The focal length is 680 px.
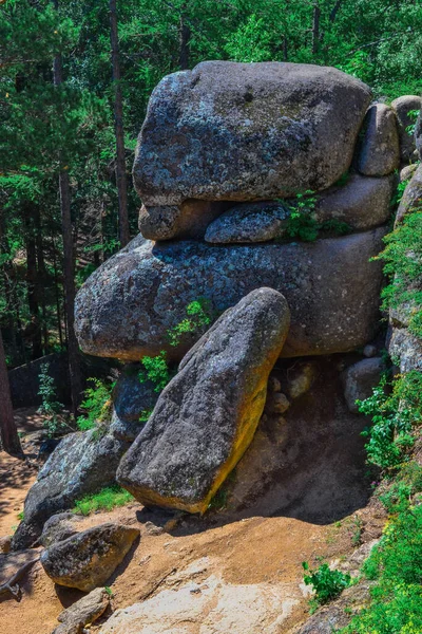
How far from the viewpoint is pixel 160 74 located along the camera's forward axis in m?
20.5

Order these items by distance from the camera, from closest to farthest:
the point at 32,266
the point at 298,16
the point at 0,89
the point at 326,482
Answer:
1. the point at 326,482
2. the point at 0,89
3. the point at 298,16
4. the point at 32,266

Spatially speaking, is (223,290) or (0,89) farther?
(0,89)

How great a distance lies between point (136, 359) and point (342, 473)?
438cm

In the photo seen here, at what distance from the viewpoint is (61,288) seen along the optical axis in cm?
2503

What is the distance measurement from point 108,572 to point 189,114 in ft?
24.1

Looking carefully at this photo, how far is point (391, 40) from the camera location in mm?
16906

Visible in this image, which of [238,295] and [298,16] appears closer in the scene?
[238,295]

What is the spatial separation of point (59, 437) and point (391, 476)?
11.8m

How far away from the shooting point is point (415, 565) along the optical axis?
565cm

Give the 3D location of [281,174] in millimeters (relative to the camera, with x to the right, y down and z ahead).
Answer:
(1158, -2342, 11273)

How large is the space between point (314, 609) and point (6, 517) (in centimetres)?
963

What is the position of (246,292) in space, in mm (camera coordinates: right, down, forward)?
(580, -407, 11203)

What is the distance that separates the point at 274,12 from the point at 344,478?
13.6 meters

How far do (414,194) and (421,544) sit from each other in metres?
6.13

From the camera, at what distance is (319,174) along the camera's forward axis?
447 inches

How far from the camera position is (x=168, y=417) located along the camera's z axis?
10266mm

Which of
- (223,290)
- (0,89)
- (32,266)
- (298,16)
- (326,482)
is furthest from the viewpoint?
(32,266)

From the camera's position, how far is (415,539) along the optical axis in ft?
19.4

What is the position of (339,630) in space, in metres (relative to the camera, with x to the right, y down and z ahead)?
(1.07, 2.60, 5.68)

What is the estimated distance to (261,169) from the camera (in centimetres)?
1125

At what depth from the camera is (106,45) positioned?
2283 centimetres

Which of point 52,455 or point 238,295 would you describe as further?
point 52,455
